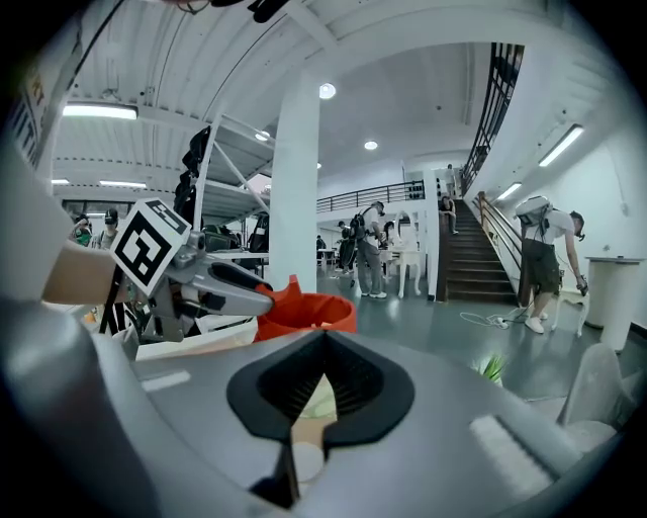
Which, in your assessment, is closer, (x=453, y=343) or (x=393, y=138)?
(x=453, y=343)

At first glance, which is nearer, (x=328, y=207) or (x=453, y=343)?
(x=453, y=343)

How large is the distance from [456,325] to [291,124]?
93.54 inches

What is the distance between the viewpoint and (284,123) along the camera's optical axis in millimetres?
915

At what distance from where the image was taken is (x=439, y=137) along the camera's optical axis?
398.2cm

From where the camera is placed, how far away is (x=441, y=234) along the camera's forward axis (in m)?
1.93

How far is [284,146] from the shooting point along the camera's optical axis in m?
0.91

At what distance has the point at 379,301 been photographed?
2.18 meters

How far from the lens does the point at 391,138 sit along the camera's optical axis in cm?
468.4

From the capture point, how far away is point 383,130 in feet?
14.28

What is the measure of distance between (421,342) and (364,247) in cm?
152.9

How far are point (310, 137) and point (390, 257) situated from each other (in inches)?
86.85

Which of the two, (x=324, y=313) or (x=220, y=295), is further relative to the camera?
(x=324, y=313)

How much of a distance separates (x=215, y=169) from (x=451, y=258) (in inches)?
151.96

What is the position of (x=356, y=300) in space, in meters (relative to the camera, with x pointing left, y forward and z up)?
(-0.453, 2.270, -0.718)

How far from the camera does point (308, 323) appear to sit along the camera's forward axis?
13.44 inches

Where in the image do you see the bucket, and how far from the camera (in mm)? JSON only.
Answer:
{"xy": [309, 313], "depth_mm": 345}

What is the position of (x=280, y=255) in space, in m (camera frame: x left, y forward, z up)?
(0.292, 0.932, -0.006)
